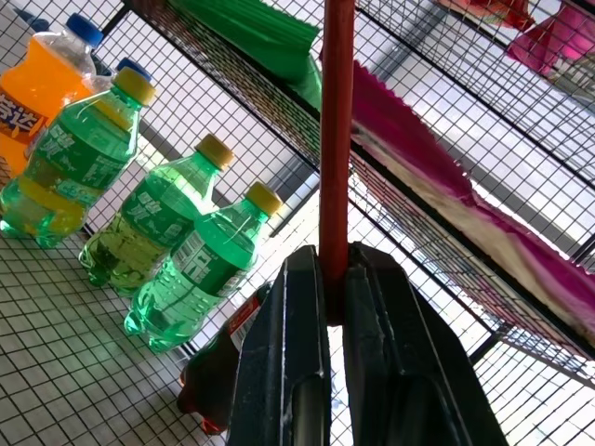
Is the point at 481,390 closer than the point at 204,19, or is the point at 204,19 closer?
the point at 481,390

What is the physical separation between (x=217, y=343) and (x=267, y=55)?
8.08 inches

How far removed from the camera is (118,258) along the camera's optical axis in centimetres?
30.7

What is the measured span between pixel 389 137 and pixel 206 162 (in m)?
0.231

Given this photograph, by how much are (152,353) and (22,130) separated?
235mm

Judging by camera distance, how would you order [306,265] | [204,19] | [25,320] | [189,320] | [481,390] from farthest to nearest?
[189,320], [25,320], [204,19], [306,265], [481,390]

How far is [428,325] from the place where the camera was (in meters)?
0.067

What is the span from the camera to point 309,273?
3.11 inches

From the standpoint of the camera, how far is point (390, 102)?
0.108m

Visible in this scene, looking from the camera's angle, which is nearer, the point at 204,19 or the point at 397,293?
the point at 397,293

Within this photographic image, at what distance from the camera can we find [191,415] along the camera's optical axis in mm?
280

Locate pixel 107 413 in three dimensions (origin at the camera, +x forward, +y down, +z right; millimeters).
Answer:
(223, 117, -113)

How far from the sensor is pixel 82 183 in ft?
0.929

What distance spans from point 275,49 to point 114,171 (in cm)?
20.8

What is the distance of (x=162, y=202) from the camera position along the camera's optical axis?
0.978 feet

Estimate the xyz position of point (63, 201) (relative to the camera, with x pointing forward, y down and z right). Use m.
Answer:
(0.283, -0.016, -0.178)

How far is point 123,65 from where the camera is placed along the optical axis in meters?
0.326
